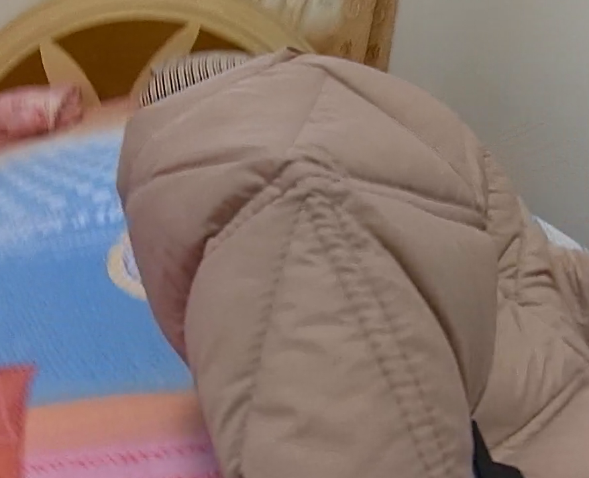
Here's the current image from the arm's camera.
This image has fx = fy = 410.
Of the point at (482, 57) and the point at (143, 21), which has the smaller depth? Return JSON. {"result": "point at (143, 21)"}
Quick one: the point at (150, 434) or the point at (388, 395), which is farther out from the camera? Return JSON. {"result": "point at (150, 434)"}
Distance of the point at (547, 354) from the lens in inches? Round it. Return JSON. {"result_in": 5}
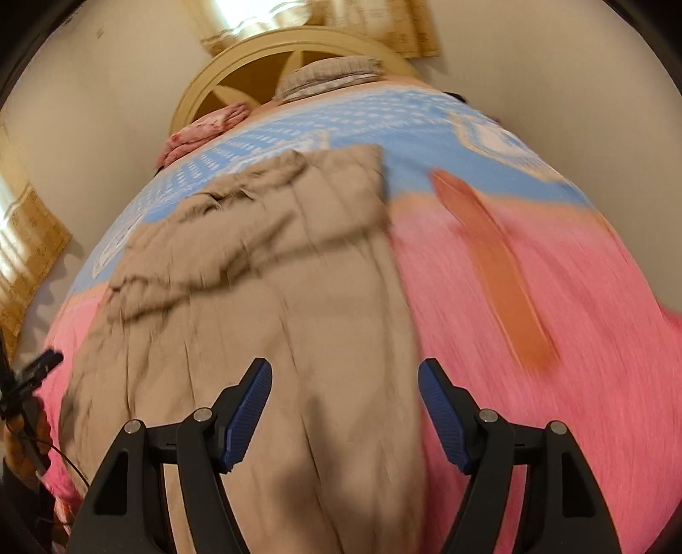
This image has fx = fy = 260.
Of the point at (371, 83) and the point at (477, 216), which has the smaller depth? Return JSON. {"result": "point at (477, 216)"}
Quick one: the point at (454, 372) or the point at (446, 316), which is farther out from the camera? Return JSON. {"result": "point at (446, 316)"}
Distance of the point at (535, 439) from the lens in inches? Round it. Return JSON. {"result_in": 2}
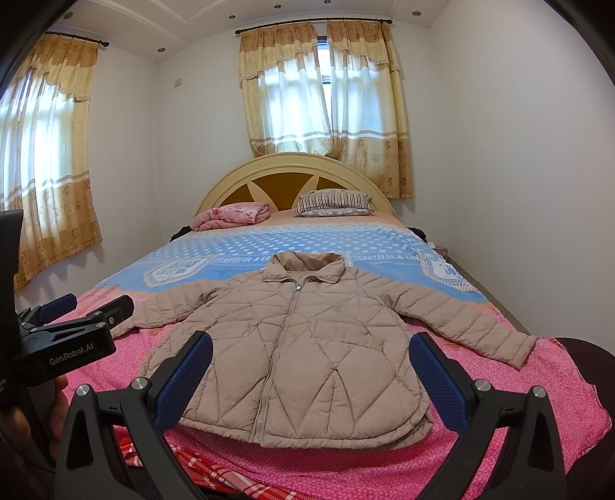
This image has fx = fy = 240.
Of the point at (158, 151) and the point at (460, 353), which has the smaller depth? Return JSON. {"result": "point at (460, 353)"}
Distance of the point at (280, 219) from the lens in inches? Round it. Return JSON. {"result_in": 70}
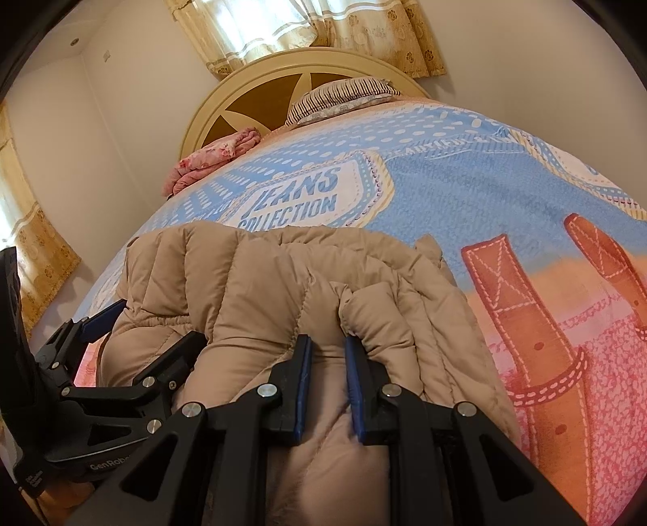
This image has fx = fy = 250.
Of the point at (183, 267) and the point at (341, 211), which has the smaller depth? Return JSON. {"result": "point at (183, 267)"}
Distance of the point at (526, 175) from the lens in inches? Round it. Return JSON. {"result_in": 9}
